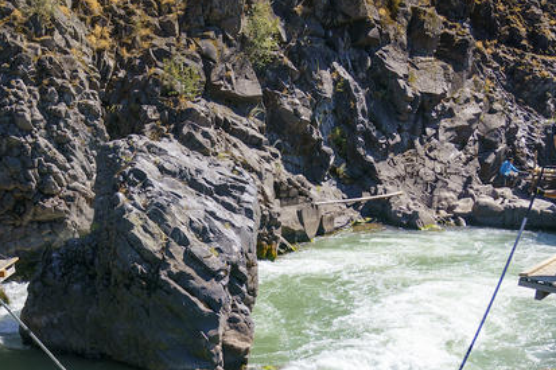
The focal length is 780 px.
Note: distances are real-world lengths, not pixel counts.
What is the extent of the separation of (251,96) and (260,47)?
2276 mm

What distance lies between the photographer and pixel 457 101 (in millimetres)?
34153

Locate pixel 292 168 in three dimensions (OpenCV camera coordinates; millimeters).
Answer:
(503, -522, 27974)

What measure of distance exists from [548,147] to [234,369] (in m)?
25.6

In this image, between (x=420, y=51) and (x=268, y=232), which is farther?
(x=420, y=51)

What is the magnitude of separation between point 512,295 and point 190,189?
923 cm

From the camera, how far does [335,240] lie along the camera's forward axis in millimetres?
26170

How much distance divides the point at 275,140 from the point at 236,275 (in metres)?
13.0

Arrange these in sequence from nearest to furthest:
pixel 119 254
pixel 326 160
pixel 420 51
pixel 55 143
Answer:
pixel 119 254
pixel 55 143
pixel 326 160
pixel 420 51

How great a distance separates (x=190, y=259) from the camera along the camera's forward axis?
1478 centimetres

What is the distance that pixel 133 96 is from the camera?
2511 centimetres

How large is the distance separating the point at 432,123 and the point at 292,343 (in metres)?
18.6

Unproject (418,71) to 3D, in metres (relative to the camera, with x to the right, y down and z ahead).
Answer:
(5.78, -4.60, 33.57)

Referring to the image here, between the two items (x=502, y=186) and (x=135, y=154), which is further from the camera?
(x=502, y=186)

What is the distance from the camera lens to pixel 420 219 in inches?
1138

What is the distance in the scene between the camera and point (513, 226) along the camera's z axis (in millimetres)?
29812

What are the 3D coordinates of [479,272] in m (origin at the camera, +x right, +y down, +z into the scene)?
(5.65, 2.49, 22.06)

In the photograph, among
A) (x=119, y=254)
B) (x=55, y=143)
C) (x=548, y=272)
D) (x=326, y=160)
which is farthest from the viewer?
(x=326, y=160)

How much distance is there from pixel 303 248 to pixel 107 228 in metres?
10.8

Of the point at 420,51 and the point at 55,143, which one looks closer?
the point at 55,143

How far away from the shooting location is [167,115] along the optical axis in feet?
82.1

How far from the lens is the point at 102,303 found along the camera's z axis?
14.7 metres

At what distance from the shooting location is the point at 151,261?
14.3 m
